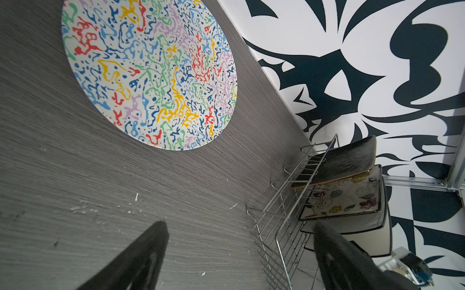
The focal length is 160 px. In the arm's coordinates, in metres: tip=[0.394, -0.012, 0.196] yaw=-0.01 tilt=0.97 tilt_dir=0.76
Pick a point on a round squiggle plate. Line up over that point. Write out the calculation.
Round squiggle plate: at (149, 54)
Going straight down, the gripper lands at: (139, 195)
Error right in the picture ≈ -0.005 m, after correcting for the viewing angle (in raw pixels, the point is right of the landing spot)
Error up in the picture ≈ 0.182 m
Picture right, in the arm's axes = (cos(yaw), sin(yaw)) = (cos(-0.01), sin(-0.01)) = (1.000, -0.010)
Picture up, in the arm's axes = (-sin(yaw), cos(yaw)) = (0.010, 1.000)
Move = error right × picture right + error up × picture up = -0.005 × (1.000, -0.010) + 0.182 × (0.010, 1.000) = (-0.003, 0.182) m
Goal = tip + move = (0.394, -0.012) + (-0.003, 0.182) = (0.391, 0.170) m
Length of the move = √((-0.003)² + 0.182²) = 0.182 m
Already lined up (within 0.02 m)? 0.182 ≥ 0.02, so no
